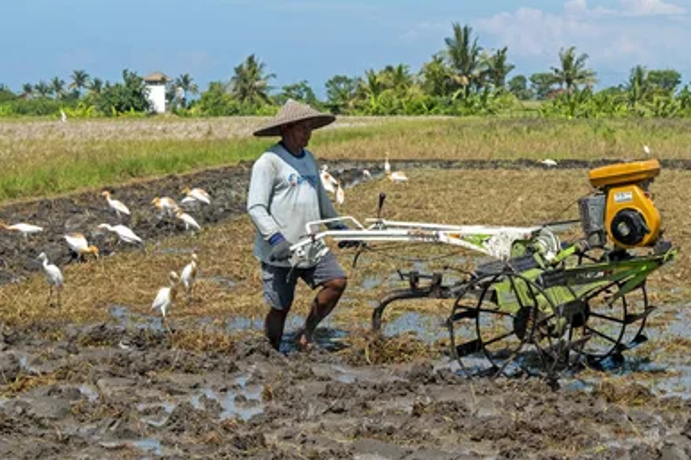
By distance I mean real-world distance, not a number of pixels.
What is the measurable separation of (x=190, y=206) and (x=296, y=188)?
1074cm

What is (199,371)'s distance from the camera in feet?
25.4

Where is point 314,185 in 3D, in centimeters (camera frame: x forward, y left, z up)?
(771, 19, 28)

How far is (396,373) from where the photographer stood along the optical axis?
24.9 ft

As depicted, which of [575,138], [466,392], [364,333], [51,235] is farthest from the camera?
[575,138]

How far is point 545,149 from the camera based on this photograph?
107 feet

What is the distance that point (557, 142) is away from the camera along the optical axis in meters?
33.7

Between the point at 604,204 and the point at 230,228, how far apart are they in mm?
9771

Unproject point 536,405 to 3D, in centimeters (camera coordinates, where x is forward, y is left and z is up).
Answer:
(659, -101, -93)

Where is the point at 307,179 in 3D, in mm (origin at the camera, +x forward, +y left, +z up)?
(7689, 235, 308)

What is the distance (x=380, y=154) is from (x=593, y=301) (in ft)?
74.9

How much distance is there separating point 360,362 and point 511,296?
115 cm

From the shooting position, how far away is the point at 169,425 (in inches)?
252

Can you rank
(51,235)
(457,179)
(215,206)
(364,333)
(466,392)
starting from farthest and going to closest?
(457,179)
(215,206)
(51,235)
(364,333)
(466,392)

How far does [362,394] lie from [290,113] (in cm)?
181

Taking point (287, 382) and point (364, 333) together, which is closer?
point (287, 382)

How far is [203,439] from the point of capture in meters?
6.10

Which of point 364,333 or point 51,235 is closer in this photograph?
point 364,333

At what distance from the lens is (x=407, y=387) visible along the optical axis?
7039mm

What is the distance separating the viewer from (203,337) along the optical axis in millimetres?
8371

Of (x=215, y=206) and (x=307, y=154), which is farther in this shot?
(x=215, y=206)

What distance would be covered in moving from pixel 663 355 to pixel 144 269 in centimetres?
584

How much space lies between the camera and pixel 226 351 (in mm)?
8159
